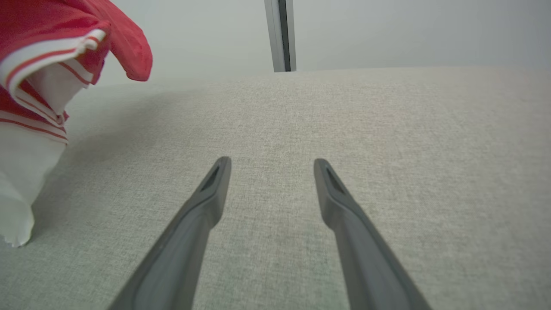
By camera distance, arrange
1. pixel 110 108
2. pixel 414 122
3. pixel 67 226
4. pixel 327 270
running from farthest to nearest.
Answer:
pixel 110 108
pixel 414 122
pixel 67 226
pixel 327 270

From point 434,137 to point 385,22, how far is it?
486mm

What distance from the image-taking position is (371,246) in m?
0.07

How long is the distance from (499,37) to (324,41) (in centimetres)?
42.7

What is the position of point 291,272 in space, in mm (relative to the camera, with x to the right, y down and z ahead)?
(9, 69, 121)

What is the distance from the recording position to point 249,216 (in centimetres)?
15.0

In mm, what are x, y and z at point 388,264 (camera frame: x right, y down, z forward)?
(32, 32, 59)

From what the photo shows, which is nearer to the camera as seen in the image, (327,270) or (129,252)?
(327,270)

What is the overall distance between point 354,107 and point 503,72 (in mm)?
237

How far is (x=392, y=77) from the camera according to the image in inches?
11.40

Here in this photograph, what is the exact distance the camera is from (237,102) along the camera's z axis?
0.915ft

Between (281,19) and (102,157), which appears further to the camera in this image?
(281,19)

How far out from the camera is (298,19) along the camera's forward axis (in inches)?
22.21

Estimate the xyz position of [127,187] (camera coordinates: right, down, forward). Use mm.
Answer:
(-131, 31, 186)

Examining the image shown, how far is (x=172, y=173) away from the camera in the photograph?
0.626ft

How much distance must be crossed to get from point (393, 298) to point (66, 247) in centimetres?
21.5

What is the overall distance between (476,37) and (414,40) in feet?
0.47

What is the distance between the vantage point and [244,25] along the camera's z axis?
0.59 m

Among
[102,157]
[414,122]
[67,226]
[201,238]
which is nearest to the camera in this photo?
[201,238]

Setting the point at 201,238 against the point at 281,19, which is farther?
the point at 281,19

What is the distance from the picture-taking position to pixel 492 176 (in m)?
0.15

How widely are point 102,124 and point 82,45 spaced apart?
7.47 inches

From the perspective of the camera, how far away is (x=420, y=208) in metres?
0.14
